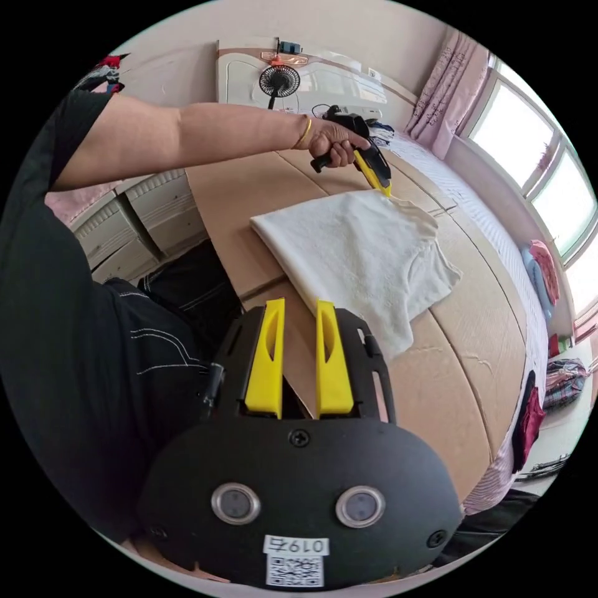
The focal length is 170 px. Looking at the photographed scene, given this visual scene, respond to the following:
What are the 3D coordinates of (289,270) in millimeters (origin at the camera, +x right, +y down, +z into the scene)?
(-22, -75, 366)

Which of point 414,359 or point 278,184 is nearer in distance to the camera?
point 414,359

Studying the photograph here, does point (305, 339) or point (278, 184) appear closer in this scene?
point (305, 339)

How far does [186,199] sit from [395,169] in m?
1.57

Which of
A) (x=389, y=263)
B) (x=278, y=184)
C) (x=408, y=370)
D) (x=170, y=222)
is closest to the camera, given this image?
(x=408, y=370)

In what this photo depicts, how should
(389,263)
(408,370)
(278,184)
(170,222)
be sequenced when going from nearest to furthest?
(408,370)
(389,263)
(278,184)
(170,222)

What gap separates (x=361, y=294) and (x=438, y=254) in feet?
1.17

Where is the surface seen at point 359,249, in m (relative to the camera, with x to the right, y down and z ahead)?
(0.148, -0.139, 0.406)

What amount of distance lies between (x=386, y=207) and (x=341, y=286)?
40.7cm

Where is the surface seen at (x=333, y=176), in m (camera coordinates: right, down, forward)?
(0.139, -0.527, 0.591)

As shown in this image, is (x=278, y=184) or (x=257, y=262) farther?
(x=278, y=184)

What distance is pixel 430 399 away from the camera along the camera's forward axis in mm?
315

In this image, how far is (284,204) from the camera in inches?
18.35

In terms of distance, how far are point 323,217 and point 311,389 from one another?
1.359ft

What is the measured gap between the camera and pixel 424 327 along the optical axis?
38.4 cm

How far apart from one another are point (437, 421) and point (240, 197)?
0.83 m

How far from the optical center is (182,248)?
154.0 centimetres

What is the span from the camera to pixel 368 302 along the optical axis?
0.36m

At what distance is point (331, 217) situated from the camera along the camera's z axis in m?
0.43

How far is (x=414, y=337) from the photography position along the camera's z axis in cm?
36.9

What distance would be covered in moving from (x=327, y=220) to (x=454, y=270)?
455 millimetres

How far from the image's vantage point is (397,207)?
534 millimetres

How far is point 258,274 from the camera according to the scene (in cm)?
37.0
